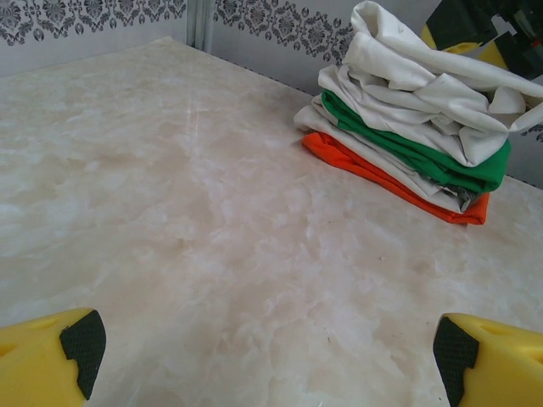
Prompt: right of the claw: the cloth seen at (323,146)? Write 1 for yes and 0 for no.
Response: 1

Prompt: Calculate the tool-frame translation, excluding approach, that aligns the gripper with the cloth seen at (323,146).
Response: right 6.5 centimeters; down 3.8 centimeters

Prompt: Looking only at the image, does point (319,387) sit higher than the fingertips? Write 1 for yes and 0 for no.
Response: 0

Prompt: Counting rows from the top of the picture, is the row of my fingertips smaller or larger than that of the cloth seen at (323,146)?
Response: larger

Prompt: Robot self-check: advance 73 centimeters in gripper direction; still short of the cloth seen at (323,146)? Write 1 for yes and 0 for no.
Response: 0

